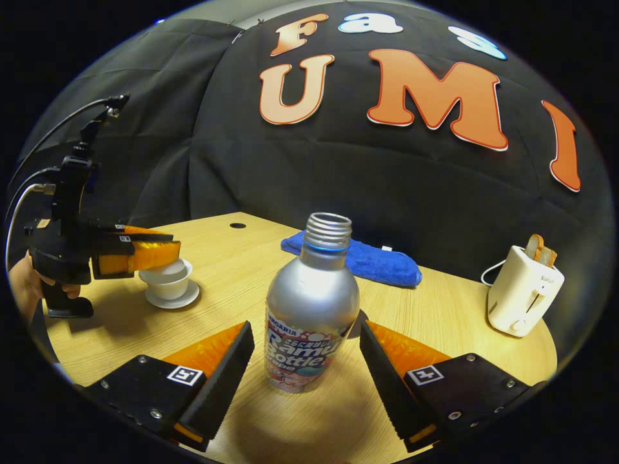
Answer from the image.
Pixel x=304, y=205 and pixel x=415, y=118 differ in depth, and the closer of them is pixel x=415, y=118.
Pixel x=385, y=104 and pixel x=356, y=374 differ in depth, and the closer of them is pixel x=356, y=374.
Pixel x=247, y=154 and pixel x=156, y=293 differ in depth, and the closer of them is pixel x=156, y=293.
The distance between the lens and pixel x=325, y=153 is 44.8cm.
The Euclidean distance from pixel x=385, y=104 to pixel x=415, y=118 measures 7.4cm.
